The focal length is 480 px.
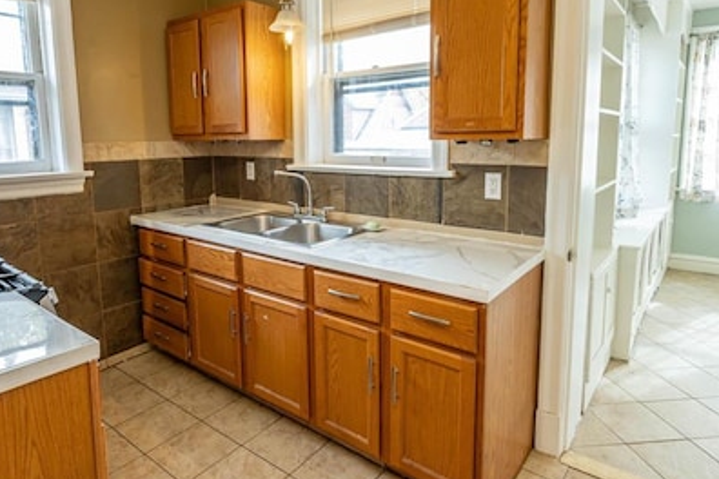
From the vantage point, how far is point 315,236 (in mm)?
2716

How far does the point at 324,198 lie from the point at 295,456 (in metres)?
1.35

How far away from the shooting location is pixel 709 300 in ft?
13.9

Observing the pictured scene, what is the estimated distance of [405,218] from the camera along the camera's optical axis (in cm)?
250

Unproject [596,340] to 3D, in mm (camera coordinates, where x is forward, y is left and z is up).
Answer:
(2630, -1217, -504)

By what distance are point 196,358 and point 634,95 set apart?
12.4 ft

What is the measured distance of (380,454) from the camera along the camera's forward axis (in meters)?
2.05

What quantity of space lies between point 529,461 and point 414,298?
1.00m

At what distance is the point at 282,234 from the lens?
2.72 meters

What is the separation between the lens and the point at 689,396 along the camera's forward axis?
276 centimetres

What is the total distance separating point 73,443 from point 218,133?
2076 millimetres

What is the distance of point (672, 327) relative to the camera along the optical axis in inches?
144

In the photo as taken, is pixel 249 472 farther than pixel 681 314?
No

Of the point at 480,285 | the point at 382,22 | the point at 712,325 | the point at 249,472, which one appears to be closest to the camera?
the point at 480,285

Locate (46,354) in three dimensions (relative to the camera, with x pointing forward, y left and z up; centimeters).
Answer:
(103, 69, -25)

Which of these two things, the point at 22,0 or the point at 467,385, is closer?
the point at 467,385

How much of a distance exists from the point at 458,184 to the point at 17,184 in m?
2.28

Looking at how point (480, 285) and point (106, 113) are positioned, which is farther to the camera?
point (106, 113)

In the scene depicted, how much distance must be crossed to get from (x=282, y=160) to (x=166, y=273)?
976 mm

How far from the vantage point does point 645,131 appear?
432 cm

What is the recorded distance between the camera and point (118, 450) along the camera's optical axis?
2190 millimetres

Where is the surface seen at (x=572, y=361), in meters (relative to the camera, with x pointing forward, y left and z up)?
(2.22, -0.92, -0.52)

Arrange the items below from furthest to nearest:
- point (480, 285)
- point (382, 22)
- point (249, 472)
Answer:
point (382, 22), point (249, 472), point (480, 285)
